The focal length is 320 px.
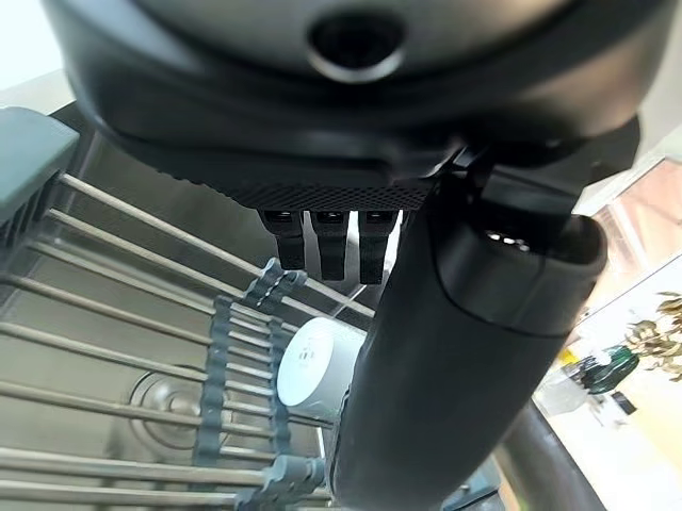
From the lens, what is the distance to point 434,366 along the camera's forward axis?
0.062m

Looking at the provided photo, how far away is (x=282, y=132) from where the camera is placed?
5.4cm

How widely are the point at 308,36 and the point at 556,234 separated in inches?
1.93

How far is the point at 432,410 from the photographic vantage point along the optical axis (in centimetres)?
6.6

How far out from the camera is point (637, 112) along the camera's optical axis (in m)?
0.052

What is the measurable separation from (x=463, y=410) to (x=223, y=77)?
0.073 metres

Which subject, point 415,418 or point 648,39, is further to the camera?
point 415,418

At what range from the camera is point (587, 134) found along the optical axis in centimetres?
5.2

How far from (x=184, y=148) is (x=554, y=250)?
0.065m

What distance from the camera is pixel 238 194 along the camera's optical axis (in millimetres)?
80

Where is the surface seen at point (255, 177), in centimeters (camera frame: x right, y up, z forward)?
(-2.0, 1.9, 6.6)

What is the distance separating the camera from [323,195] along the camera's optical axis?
0.087 meters

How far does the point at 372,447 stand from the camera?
0.240 ft

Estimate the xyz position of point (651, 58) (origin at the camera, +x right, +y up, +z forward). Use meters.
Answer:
(0.043, 0.031, 0.046)

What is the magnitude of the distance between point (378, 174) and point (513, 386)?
0.158 ft

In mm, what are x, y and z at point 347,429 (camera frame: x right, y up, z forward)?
(-2, -38, 78)

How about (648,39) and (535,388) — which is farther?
(535,388)

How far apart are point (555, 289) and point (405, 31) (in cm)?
4.5

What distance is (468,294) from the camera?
0.055 m

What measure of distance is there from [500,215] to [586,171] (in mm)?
16
